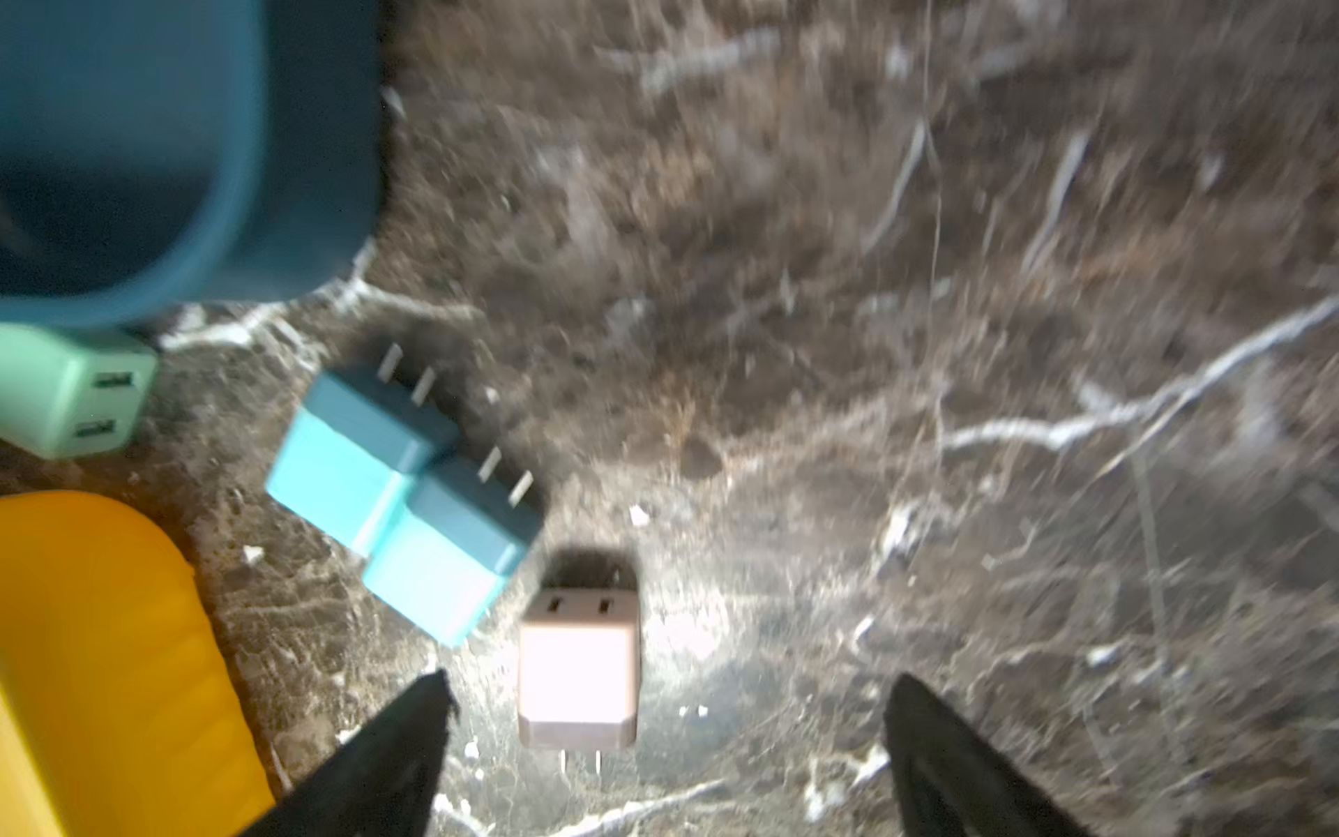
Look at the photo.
Query: Toward the beige plug seen at (x=579, y=672), how far does the yellow tray seen at (x=127, y=751) need to go in each camera direction: left/right, up/down, forward/back? Roughly is fine.
Result: 137 millimeters right, 15 millimeters up, 15 millimeters forward
Query: The yellow tray seen at (x=127, y=751) is the target. Which way does the light blue plug seen at (x=453, y=547) have to move in the image to reach it, right or left?
Result: left
Query: To get the yellow tray seen at (x=127, y=751) onto the light blue plug seen at (x=453, y=547), is the required image direction down or up?
Result: up
Query: Is the 70 millimeters finger gap too small to fit the beige plug seen at (x=579, y=672)?
Result: no
Query: Does the light blue plug seen at (x=453, y=547) measure less than 30 millimeters in width?
Result: no
